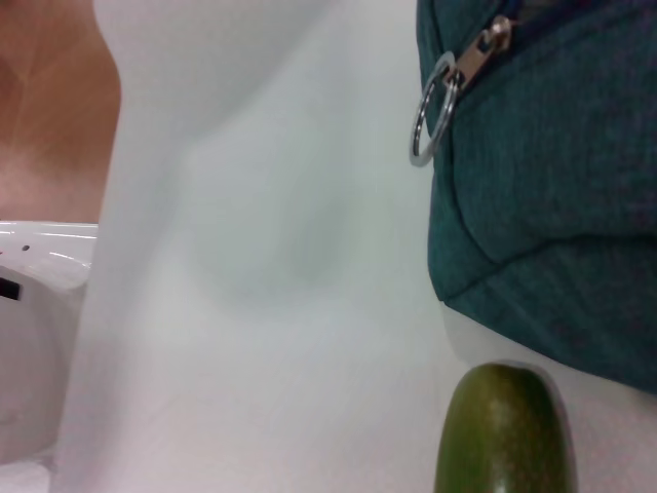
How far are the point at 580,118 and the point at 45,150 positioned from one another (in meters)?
1.184

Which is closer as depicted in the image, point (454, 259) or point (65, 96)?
point (454, 259)

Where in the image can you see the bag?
(555, 205)

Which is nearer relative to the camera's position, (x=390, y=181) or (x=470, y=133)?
(x=470, y=133)

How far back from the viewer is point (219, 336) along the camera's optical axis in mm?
261

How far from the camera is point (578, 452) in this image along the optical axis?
0.792 feet

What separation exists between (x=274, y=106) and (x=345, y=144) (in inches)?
1.48

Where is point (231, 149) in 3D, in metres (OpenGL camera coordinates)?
(-0.047, 0.045, -0.280)

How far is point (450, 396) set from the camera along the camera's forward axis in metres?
0.250

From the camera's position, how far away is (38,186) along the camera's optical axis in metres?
1.120

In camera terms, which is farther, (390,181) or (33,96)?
(33,96)

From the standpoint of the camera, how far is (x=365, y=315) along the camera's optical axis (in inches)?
10.23

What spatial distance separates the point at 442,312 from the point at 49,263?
724mm

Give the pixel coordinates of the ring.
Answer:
(431,107)

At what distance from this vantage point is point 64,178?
3.685ft

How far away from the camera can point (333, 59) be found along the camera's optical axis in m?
0.288

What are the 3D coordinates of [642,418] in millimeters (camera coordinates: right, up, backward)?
(118, -65, -242)

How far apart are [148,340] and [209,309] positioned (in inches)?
1.12

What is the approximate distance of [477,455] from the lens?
20.9 centimetres
